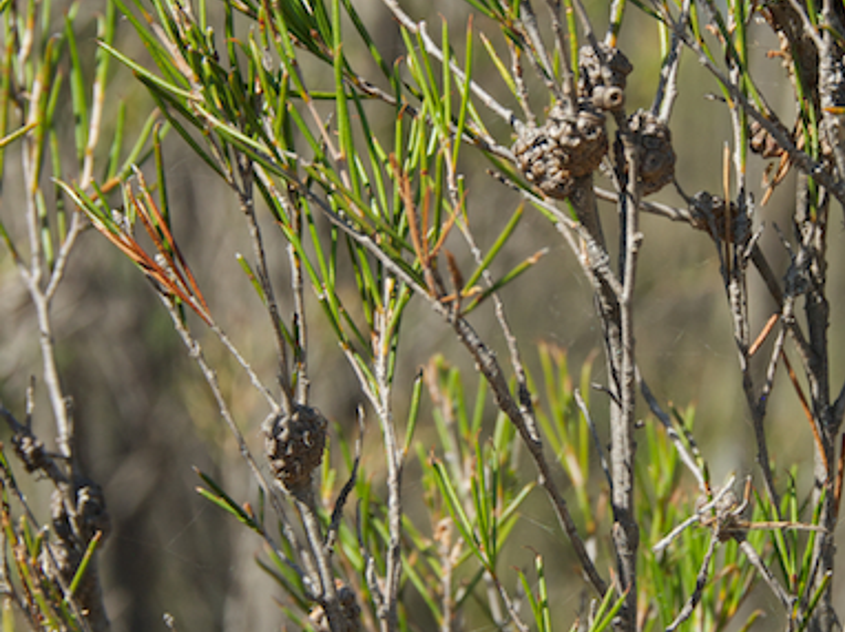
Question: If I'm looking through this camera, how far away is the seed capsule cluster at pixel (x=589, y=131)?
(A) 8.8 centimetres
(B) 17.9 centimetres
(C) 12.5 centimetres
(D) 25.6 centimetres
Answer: D

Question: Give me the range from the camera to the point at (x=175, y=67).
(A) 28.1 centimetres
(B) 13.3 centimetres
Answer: A

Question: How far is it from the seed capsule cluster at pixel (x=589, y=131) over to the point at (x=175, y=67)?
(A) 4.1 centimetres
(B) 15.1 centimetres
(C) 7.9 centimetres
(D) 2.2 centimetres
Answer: C

